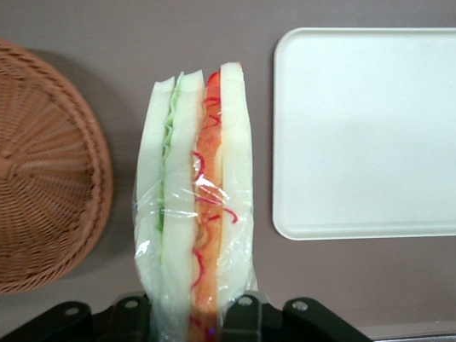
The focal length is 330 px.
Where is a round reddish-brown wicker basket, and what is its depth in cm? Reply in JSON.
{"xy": [37, 175], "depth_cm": 40.0}
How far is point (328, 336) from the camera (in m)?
0.097
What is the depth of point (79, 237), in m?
0.388
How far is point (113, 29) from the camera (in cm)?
38.7
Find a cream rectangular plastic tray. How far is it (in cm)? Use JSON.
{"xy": [392, 116], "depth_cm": 41.8}
